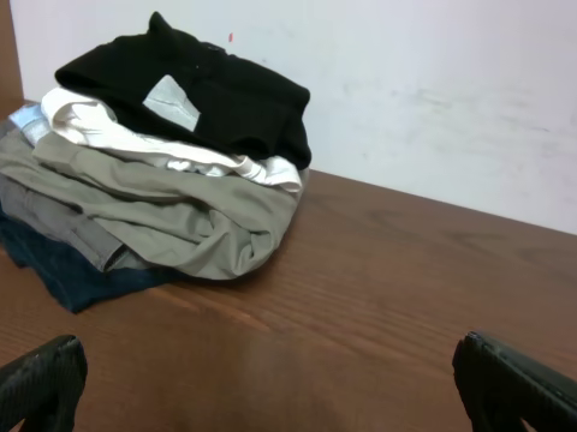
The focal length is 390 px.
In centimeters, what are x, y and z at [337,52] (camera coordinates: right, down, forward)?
(6.6, -22.5, 53.8)

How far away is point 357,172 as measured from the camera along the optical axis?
0.620 meters

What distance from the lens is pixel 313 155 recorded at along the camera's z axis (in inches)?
24.23

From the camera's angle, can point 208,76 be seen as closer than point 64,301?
No

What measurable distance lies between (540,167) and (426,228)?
8.01 inches

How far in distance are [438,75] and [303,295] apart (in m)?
0.365

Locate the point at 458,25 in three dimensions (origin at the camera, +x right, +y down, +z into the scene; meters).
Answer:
(0.216, -0.242, 0.502)

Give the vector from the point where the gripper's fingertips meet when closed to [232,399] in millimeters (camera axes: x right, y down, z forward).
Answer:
(-33, 91, 168)

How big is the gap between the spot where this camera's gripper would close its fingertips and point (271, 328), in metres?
0.237

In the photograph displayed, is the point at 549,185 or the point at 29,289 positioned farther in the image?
the point at 549,185

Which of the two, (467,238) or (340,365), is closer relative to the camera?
(340,365)

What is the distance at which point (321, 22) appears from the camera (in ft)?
1.713

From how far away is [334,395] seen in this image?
0.284m

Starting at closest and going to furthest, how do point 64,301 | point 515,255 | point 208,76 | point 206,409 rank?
point 206,409 → point 64,301 → point 208,76 → point 515,255

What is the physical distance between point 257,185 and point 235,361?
0.153 meters

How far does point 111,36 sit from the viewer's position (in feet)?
1.866

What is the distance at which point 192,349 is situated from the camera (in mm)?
291

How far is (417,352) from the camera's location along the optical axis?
33.7cm

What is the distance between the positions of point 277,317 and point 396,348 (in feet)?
0.342

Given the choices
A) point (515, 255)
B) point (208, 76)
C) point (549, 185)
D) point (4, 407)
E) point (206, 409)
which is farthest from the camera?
point (549, 185)

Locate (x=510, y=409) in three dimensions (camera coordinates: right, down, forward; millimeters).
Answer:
(43, 38, 77)

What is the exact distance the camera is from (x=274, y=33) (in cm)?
53.7

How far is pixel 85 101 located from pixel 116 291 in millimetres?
168

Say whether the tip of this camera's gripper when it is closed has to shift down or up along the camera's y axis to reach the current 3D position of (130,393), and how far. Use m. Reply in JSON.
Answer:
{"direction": "down", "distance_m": 0.083}

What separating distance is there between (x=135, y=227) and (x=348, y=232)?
10.32 inches

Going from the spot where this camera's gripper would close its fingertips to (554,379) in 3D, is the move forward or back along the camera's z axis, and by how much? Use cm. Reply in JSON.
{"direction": "back", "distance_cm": 2.2}

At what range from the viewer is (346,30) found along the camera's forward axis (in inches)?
20.58
